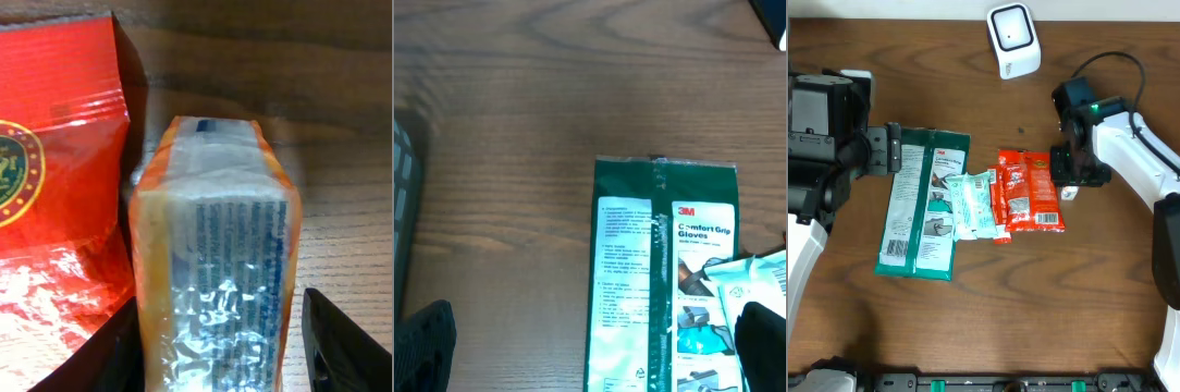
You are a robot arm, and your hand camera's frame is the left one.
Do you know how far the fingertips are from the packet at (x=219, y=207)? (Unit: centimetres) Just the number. 4.9
